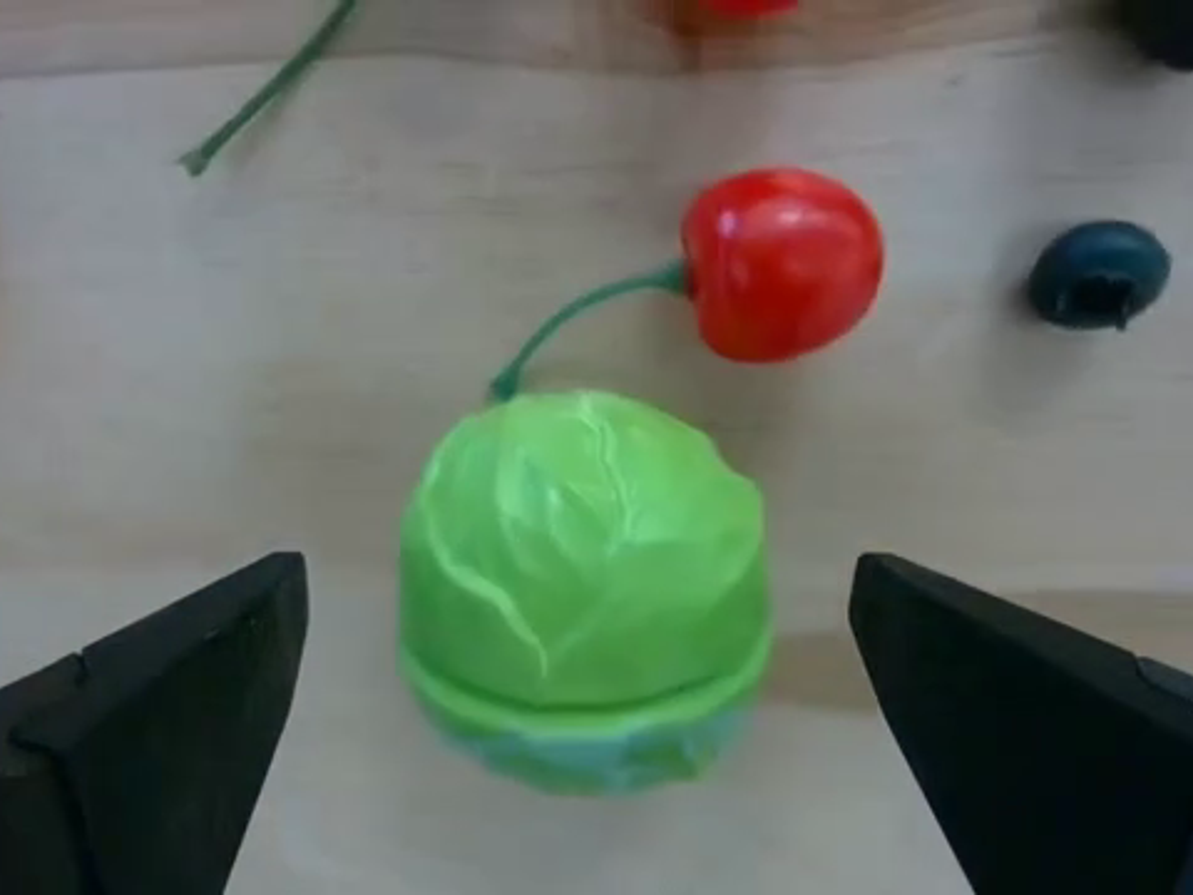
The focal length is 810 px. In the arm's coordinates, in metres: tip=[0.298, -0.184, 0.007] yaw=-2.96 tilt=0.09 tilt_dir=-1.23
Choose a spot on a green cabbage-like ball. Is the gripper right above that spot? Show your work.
Green cabbage-like ball: at (580, 580)
Spot straight below the gripper: (600, 594)
Offset right in the image ≈ -0.004 m
Offset up in the image ≈ 0.009 m
Image right, in the arm's axes = (cos(yaw), sin(yaw)) = (cos(-2.96), sin(-2.96)) = (-0.984, -0.181)
Image up, in the arm's axes = (-sin(yaw), cos(yaw)) = (0.181, -0.984)
Move = offset right × image right + offset up × image up = -0.004 × (-0.984, -0.181) + 0.009 × (0.181, -0.984) = (0.006, -0.008) m
New position = tip + move = (0.298, -0.184) + (0.006, -0.008) = (0.304, -0.192) m
Length of the move = √(0.006² + (-0.008)²) = 0.010 m
Lined up (within 0.02 m)? 0.010 < 0.02, so yes
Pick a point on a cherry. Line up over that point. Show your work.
Cherry: at (784, 262)
Spot straight below the gripper: (600, 594)
Offset right in the image ≈ 0.021 m
Offset up in the image ≈ 0.044 m
Image right, in the arm's axes = (cos(yaw), sin(yaw)) = (cos(-2.96), sin(-2.96)) = (-0.984, -0.181)
Image up, in the arm's axes = (-sin(yaw), cos(yaw)) = (0.181, -0.984)
Move = offset right × image right + offset up × image up = 0.021 × (-0.984, -0.181) + 0.044 × (0.181, -0.984) = (-0.013, -0.047) m
New position = tip + move = (0.298, -0.184) + (-0.013, -0.047) = (0.285, -0.231) m
Length of the move = √((-0.013)² + (-0.047)²) = 0.049 m
Lined up before the move (within 0.02 m)? 0.049 ≥ 0.02, so no
